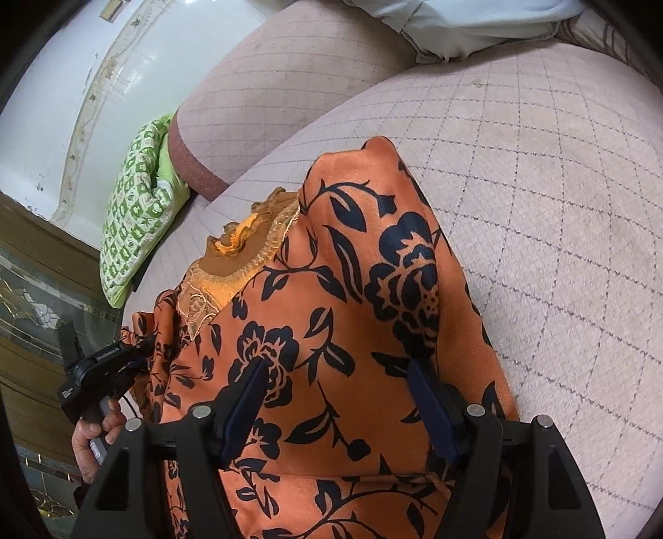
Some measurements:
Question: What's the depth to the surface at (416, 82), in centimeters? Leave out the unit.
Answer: 22.1

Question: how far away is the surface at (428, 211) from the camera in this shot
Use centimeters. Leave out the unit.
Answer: 11.8

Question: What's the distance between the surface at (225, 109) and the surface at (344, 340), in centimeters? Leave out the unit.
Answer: 44.4

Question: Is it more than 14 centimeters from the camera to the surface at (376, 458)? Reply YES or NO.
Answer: NO

